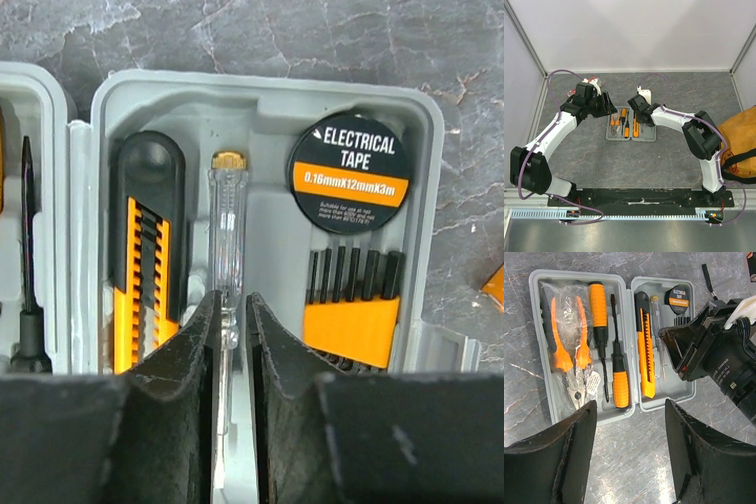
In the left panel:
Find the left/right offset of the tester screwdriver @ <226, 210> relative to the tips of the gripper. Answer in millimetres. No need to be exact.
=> Left by 2 mm.
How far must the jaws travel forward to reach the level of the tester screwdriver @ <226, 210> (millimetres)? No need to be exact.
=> 26 mm.
